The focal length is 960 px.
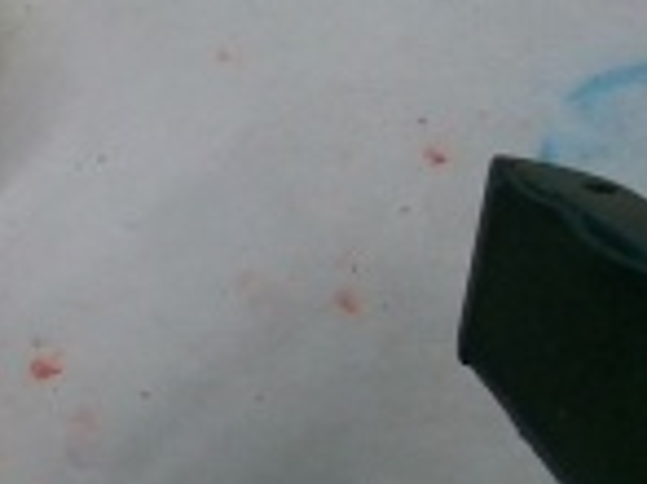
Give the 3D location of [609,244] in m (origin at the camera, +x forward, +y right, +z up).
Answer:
(0.091, 0.024, 0.000)

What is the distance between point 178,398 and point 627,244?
0.226ft

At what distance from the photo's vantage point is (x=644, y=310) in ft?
0.282

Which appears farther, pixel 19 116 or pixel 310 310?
pixel 19 116

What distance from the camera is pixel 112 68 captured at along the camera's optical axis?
0.171 meters

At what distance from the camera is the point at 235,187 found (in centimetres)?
15.6

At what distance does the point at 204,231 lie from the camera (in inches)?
5.98

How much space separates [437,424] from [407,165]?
0.044 meters

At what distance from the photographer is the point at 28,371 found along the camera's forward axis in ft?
0.455

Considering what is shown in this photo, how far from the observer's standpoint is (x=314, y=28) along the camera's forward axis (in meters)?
0.174

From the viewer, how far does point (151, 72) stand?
17.0cm

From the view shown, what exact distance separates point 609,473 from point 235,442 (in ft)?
0.183

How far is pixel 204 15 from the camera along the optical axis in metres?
0.177

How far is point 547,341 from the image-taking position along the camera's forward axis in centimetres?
9.8

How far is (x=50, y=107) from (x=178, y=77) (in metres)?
0.023

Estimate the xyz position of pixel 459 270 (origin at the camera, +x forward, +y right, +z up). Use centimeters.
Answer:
(14.7, 1.9, -0.4)

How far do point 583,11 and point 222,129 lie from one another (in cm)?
6.2

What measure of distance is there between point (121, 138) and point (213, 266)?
3.1 centimetres

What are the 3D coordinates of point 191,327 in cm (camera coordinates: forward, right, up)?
(14.3, -2.0, -1.3)
